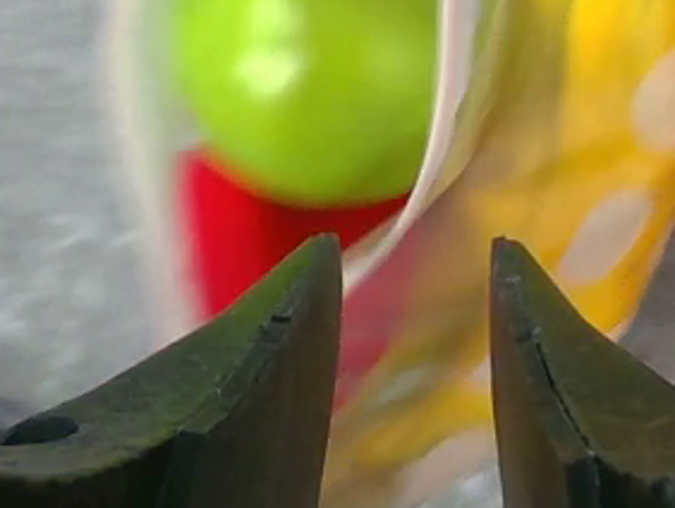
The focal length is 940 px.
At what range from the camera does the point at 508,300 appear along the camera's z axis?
0.377ft

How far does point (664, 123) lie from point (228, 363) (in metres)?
0.143

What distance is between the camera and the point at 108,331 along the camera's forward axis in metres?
0.523

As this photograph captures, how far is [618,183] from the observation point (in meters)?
0.211

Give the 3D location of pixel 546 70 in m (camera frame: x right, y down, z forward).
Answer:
(0.046, -0.040, 0.199)

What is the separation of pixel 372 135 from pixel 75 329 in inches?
14.45

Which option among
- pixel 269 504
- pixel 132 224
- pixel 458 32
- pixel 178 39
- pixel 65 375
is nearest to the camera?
pixel 269 504

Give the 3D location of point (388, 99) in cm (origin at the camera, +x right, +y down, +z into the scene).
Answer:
(1.1, -3.3, 20.0)

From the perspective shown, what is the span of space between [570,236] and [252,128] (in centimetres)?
7.7

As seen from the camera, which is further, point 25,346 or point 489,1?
point 25,346

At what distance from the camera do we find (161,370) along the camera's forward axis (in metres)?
0.095

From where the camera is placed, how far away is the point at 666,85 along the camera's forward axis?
20.0cm

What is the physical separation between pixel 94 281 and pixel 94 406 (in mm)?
443

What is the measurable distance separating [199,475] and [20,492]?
28 millimetres

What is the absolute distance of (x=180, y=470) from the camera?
0.071 meters

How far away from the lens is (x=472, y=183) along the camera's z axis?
0.206 metres

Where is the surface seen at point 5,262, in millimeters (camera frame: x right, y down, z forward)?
(-182, 3, 546)

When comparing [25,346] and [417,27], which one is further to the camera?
[25,346]

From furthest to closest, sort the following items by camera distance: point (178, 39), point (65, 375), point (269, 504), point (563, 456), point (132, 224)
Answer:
point (65, 375) > point (132, 224) > point (178, 39) > point (269, 504) > point (563, 456)

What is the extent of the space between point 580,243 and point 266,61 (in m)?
0.084

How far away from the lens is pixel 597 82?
0.655ft

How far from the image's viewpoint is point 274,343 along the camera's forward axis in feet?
0.336

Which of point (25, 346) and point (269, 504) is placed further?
point (25, 346)
